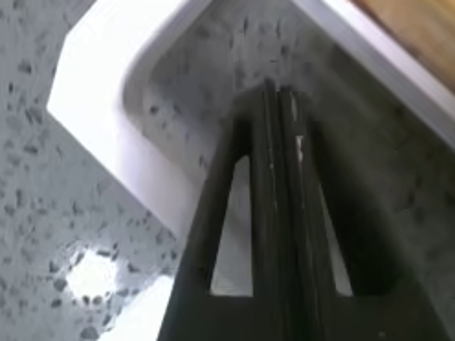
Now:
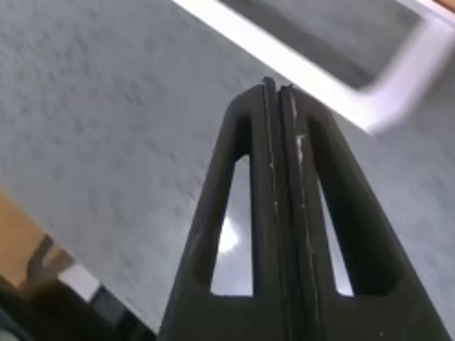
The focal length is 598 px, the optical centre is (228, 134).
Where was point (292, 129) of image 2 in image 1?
on the gripper
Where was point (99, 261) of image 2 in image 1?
out of view
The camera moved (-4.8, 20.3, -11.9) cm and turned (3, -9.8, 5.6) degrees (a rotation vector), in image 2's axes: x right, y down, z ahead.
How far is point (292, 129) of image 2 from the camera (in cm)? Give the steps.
Same point in image 1: it moves with the camera, so can't triangulate
Estimated depth ≈ 10.7 cm
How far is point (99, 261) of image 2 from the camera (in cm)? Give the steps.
Same point in image 1: out of view, so can't triangulate
Estimated depth ≈ 31.6 cm
